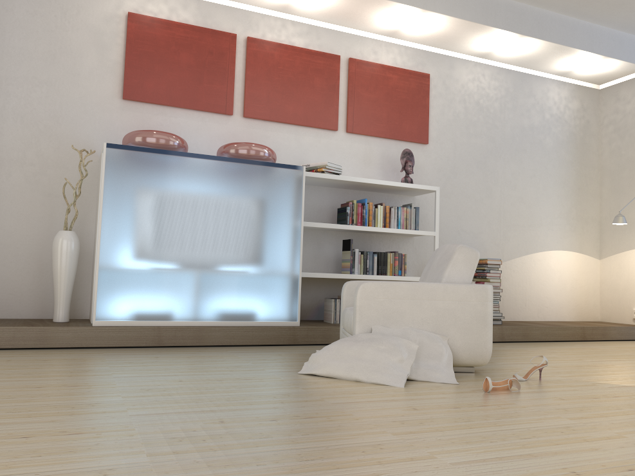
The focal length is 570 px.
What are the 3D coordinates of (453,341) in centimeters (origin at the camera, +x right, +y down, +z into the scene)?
(86, 65, 362)

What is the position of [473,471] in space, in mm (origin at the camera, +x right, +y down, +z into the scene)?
(485, 723, 1773)

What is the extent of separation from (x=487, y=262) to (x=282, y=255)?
2.40 meters

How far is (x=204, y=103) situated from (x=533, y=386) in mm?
3730

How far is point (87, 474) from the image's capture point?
1.62m

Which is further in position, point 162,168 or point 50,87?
point 50,87

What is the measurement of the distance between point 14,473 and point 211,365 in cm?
207

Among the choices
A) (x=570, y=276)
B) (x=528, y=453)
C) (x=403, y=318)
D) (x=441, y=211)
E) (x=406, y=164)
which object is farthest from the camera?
(x=570, y=276)

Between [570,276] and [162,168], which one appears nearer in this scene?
[162,168]

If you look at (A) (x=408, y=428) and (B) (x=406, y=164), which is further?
(B) (x=406, y=164)

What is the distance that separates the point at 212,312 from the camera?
4618 millimetres

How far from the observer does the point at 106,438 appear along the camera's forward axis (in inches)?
77.6

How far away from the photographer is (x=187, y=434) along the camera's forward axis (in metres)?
2.06

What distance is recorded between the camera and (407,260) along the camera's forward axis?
6.18 m

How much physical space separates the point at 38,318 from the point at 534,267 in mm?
5404

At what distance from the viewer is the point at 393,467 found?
1774mm

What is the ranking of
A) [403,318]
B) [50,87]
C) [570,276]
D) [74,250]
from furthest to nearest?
[570,276], [50,87], [74,250], [403,318]

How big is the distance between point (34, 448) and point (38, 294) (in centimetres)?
322

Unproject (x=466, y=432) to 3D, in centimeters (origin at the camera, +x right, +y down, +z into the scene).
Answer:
(58, 76, 223)

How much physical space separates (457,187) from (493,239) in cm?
77

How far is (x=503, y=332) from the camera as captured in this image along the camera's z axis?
5.76 meters

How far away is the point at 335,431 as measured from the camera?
7.11 feet

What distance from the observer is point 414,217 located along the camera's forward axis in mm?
5782
